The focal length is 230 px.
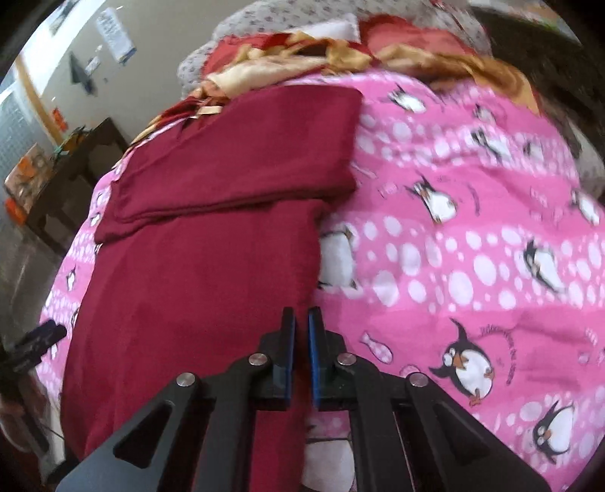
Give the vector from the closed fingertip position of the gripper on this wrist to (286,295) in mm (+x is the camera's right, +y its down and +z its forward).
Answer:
(-11, -13, 5)

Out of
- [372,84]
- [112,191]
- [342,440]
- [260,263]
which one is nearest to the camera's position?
[342,440]

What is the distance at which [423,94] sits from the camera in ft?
0.655

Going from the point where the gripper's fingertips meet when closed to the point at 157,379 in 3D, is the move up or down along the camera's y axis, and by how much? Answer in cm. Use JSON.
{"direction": "down", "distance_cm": 5.6}

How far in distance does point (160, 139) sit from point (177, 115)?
99 mm

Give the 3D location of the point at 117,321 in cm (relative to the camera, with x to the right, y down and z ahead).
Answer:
(-19.2, 6.9, 17.7)

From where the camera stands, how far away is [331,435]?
9.8 cm

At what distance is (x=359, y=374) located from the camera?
69 millimetres

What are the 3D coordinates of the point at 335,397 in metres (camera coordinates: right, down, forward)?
(0.011, 0.046, 0.065)

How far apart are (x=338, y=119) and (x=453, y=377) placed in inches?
8.56

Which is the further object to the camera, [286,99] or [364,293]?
[286,99]

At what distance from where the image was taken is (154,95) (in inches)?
40.35

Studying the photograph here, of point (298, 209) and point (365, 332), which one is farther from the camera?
point (298, 209)

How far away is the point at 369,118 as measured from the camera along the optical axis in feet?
0.686

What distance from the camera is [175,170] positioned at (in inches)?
10.22

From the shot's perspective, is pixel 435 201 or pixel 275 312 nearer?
pixel 275 312

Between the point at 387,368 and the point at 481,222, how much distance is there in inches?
5.19

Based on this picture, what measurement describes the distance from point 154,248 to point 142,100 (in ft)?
5.348

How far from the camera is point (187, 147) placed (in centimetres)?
25.3

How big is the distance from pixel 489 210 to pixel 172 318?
0.883 ft

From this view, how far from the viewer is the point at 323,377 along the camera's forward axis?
0.071 meters

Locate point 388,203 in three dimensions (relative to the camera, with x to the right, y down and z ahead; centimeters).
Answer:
(6.4, -3.8, 16.4)

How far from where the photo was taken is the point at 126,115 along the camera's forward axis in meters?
1.123

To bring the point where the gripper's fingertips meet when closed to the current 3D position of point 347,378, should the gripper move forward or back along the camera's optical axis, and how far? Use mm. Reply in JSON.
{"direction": "back", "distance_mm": 58}

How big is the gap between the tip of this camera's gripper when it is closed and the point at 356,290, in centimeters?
3.9

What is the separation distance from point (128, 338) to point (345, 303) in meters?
0.193

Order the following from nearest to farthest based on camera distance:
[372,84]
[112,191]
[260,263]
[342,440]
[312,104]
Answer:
1. [342,440]
2. [260,263]
3. [312,104]
4. [372,84]
5. [112,191]
